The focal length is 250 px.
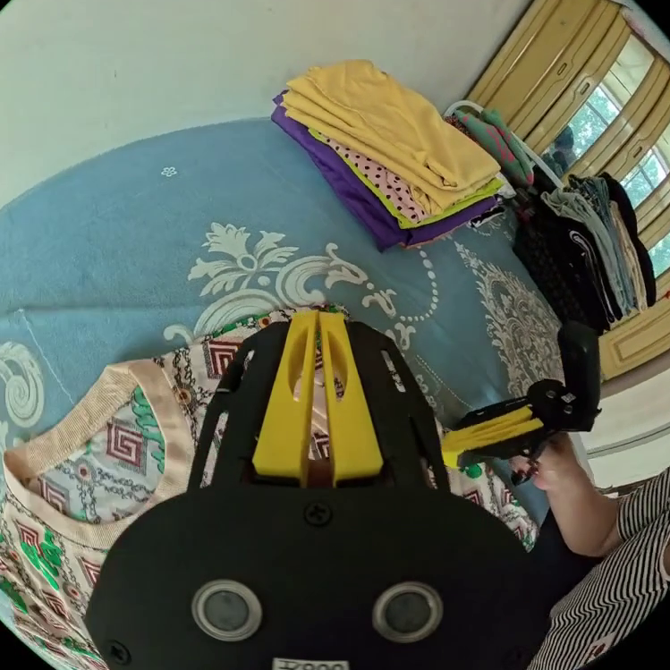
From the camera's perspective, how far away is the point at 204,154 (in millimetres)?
301

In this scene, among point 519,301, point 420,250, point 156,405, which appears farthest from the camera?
point 519,301

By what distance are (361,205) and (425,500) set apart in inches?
14.47

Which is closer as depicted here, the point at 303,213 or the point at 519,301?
the point at 303,213

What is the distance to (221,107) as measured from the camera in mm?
322

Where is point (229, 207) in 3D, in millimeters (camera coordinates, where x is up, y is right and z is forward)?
(165, -135, 282)

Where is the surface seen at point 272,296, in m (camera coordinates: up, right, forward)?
(0.041, -0.067, 0.262)

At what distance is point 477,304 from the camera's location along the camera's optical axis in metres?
0.400

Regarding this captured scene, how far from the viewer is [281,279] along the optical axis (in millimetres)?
274

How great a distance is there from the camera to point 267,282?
26.5 cm

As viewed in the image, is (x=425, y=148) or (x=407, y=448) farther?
(x=425, y=148)

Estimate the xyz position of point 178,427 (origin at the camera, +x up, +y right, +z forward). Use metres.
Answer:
(-0.079, -0.130, 0.178)

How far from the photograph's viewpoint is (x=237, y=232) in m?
0.273

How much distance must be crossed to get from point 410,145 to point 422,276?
194mm

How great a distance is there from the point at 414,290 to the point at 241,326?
0.807 feet

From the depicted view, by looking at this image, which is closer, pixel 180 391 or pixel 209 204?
pixel 180 391

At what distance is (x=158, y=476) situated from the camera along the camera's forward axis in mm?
158

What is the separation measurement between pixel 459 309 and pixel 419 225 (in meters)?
0.147

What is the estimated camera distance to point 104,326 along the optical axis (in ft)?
0.583

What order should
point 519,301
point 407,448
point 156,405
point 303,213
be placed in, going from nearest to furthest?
point 407,448 < point 156,405 < point 303,213 < point 519,301

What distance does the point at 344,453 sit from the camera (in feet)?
0.219

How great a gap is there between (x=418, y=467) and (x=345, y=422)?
25mm

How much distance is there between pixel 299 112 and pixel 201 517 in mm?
470
